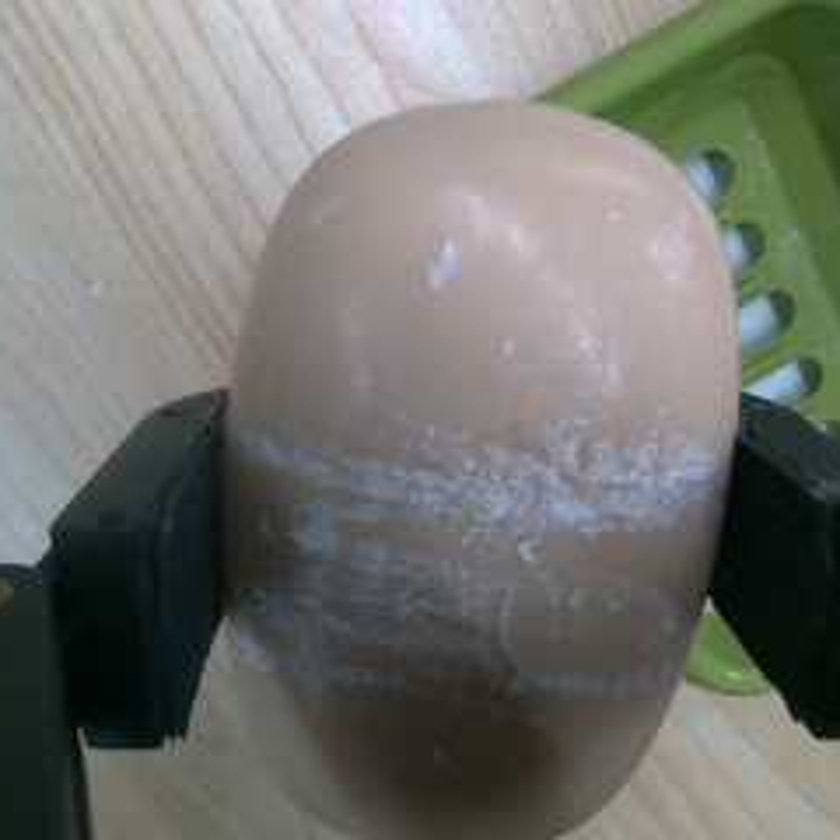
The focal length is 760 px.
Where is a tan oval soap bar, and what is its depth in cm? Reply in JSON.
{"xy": [484, 393], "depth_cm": 7.3}
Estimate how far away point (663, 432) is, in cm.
7.6
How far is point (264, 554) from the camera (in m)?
0.083
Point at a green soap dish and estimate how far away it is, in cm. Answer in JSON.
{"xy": [768, 89], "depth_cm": 15.8}
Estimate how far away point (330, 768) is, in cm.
8.7
